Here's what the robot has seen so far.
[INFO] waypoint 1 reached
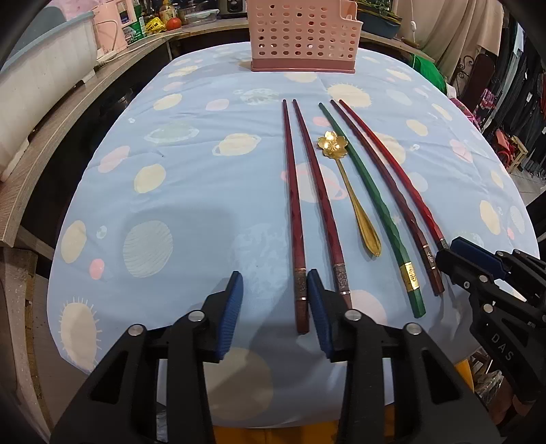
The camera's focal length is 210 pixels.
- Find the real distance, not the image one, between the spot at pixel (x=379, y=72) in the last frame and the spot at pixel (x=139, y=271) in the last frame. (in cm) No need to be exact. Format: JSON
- {"value_cm": 49}
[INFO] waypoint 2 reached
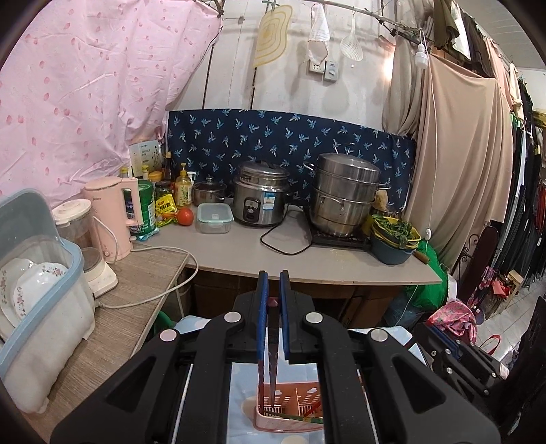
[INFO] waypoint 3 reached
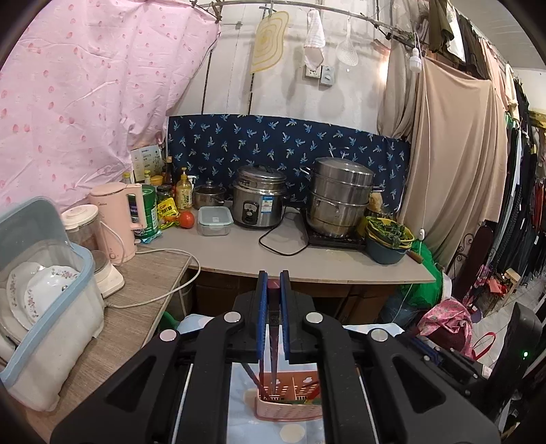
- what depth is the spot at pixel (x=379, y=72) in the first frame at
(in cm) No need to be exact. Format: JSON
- {"value_cm": 30}
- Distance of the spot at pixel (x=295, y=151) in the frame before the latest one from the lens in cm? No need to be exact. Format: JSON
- {"value_cm": 107}
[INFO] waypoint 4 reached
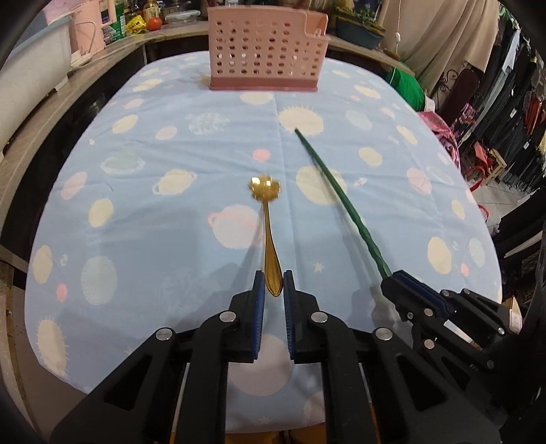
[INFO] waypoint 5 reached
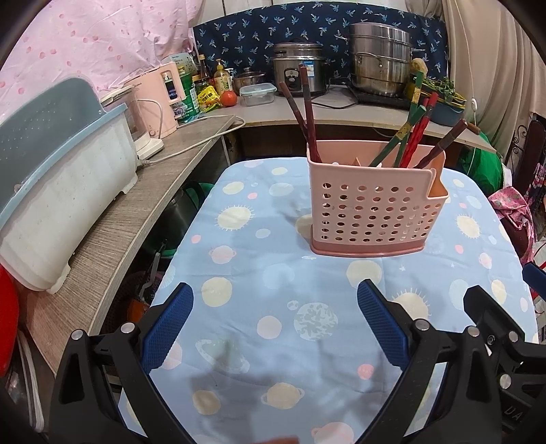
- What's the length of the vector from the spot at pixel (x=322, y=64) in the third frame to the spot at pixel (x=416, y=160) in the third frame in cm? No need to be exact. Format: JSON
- {"value_cm": 78}
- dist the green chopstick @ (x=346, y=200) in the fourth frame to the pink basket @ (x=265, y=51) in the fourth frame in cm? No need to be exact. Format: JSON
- {"value_cm": 25}
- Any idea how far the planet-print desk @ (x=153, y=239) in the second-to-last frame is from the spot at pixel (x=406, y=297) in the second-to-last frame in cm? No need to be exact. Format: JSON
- {"value_cm": 21}
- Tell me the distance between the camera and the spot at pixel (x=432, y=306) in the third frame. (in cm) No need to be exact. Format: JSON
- {"value_cm": 86}
